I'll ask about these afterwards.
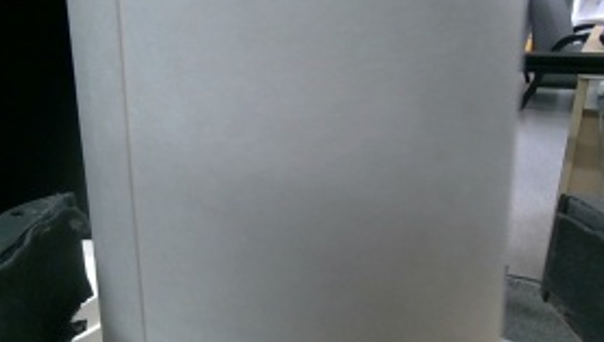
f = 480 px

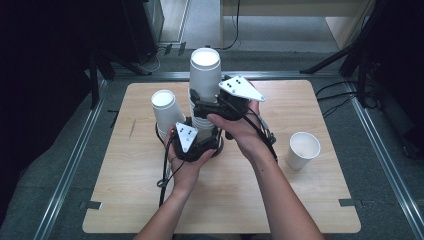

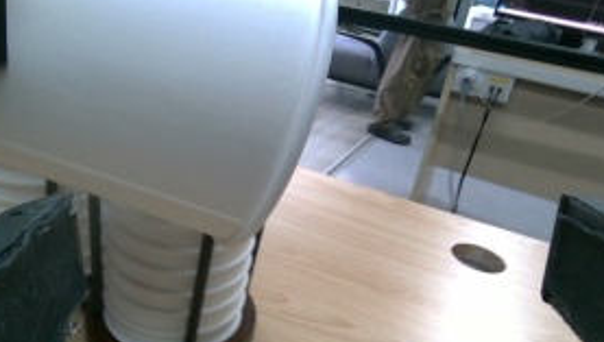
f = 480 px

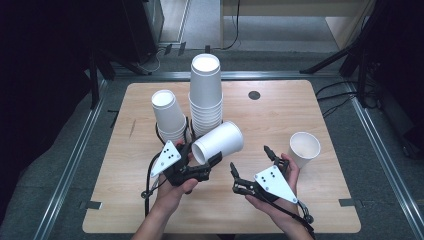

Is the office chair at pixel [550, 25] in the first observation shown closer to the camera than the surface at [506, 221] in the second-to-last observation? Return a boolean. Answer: false
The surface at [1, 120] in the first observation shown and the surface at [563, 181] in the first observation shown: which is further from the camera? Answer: the surface at [563, 181] in the first observation shown
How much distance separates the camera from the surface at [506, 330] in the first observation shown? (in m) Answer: approximately 1.43 metres
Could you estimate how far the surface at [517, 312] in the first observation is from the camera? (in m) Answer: approximately 1.50 metres
